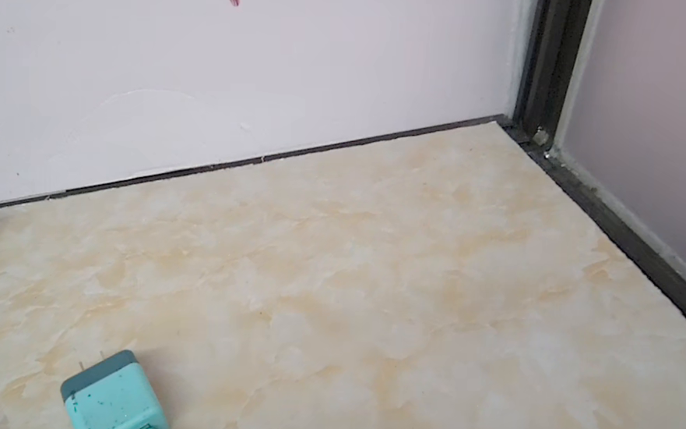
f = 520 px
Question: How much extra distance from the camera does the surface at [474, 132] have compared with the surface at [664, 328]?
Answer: Behind the surface at [664, 328], at a greater camera distance, sits the surface at [474, 132], by 17.7 centimetres.

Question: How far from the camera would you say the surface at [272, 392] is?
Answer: The z-distance from the camera to the surface at [272, 392] is 26.9 centimetres.

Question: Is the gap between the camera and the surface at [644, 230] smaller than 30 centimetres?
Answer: no

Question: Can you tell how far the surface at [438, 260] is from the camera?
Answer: From the lens, the surface at [438, 260] is about 35.2 centimetres away.

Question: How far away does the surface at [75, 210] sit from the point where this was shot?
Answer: The z-distance from the camera to the surface at [75, 210] is 40.6 centimetres.

